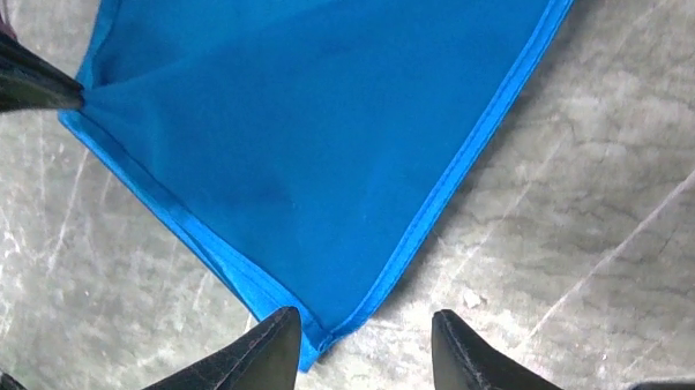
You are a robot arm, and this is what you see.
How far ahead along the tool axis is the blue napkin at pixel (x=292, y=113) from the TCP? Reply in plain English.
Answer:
About 12.6 cm along the axis.
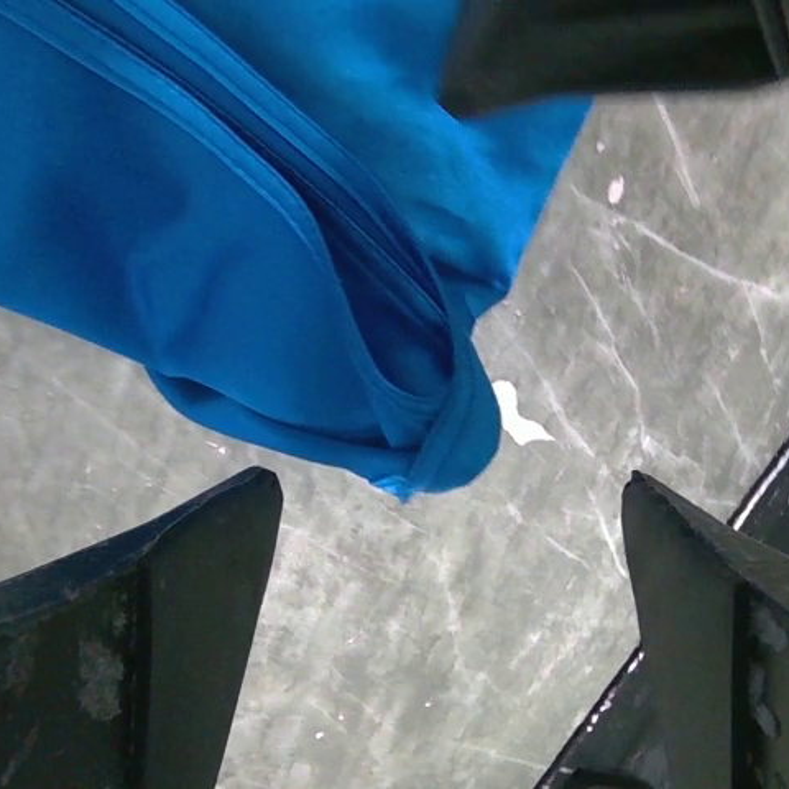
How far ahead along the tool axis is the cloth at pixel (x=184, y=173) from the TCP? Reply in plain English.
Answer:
About 7.6 cm along the axis.
